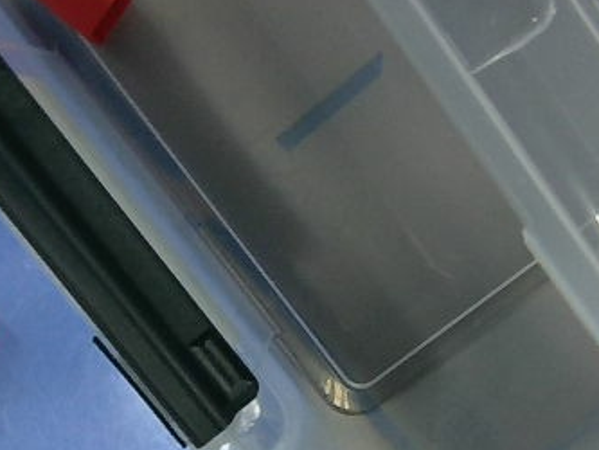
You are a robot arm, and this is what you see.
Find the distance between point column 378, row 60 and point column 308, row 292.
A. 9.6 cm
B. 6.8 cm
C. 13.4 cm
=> C.
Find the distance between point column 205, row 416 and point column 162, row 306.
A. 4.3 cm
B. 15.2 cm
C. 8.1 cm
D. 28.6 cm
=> A.
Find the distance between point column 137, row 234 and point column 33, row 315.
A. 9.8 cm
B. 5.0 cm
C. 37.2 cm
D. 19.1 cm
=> D.
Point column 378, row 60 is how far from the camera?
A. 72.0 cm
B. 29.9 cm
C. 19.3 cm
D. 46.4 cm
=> D.
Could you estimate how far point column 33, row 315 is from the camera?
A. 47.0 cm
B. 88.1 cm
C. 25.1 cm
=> A.
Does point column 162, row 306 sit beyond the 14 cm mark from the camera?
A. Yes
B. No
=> A.
